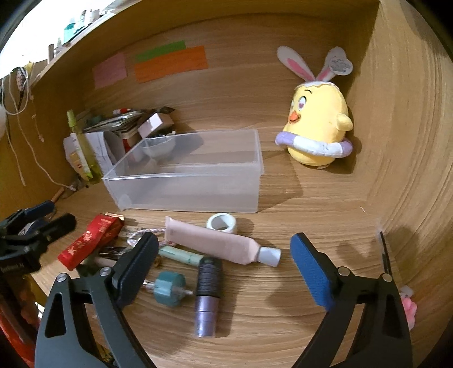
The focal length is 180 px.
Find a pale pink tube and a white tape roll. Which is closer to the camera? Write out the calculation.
Pale pink tube: at (239, 249), depth: about 18.8 cm
White tape roll: at (224, 222), depth: about 23.4 cm
Compare the depths: 18.8 < 23.4
Closer to the camera: pale pink tube
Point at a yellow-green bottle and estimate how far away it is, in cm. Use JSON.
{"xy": [92, 170], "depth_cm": 37.8}
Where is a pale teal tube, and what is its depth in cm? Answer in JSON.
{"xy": [186, 257], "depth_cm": 19.4}
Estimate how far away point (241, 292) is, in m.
0.166
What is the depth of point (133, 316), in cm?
14.3
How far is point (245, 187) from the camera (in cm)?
23.1
